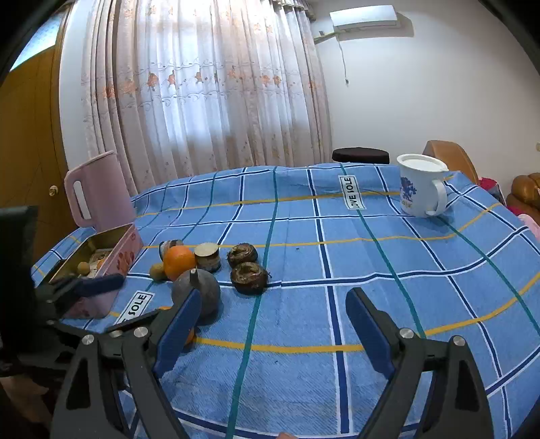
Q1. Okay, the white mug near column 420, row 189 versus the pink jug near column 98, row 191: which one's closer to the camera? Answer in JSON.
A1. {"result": "white mug"}

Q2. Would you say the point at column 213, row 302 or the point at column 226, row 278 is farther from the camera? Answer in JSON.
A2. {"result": "point at column 226, row 278"}

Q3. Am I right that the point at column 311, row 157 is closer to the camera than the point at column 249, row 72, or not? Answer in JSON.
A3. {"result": false}

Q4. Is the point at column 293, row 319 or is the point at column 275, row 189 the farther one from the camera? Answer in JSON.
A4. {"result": "point at column 275, row 189"}

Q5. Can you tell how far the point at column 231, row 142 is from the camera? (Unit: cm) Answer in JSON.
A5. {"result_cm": 139}

